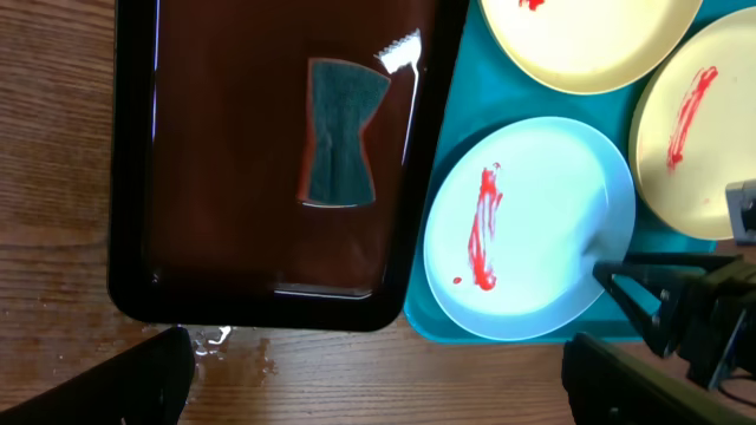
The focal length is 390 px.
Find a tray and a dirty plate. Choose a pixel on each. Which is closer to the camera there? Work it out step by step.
Tray: pixel (497, 98), depth ≈ 28.9 cm
Dirty plate: pixel (532, 216), depth ≈ 32.0 cm
Compare the depths: 28.9 < 32.0
Answer: tray
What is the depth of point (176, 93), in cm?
23.7
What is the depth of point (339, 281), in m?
0.296
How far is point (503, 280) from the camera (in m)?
0.331
